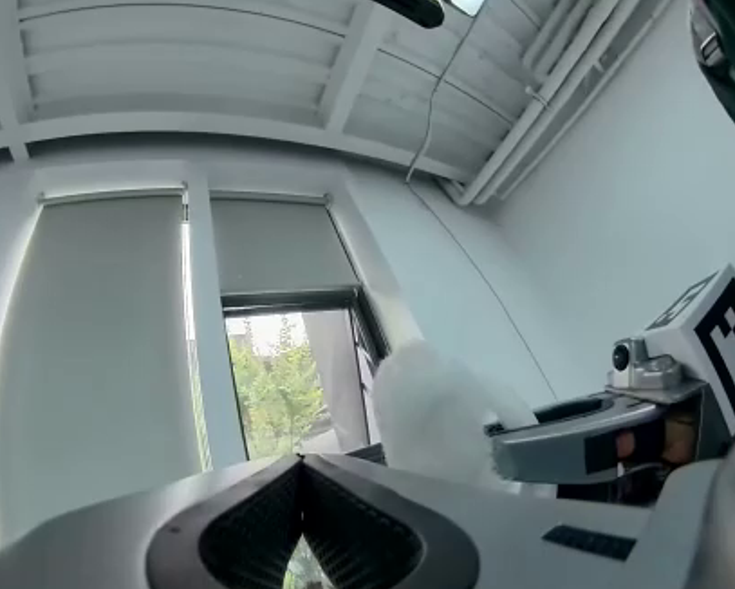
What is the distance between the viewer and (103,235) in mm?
839

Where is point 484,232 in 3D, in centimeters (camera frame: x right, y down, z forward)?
(91.9, -48.7, 214.5)

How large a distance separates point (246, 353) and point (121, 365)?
513 mm

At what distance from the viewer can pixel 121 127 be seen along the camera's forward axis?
2.811ft

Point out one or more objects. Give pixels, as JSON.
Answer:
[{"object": "duster", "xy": [439, 416]}]

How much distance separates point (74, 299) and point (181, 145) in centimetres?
94.6

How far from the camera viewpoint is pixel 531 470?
0.132 metres

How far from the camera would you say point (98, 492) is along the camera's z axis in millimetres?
410

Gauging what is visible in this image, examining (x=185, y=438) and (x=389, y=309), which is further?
(x=389, y=309)

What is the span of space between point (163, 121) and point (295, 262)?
956mm

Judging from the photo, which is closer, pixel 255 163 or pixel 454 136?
pixel 255 163

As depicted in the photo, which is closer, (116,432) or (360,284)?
(116,432)

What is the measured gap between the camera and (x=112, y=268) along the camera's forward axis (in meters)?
0.794

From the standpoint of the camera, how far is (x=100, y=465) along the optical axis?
45.4 centimetres

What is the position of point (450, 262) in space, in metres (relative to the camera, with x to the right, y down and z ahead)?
(0.466, -0.178, 1.565)

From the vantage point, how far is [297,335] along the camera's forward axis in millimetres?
1287

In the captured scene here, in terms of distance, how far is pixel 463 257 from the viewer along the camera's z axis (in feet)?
5.536

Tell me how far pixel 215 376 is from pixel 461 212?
2088 millimetres
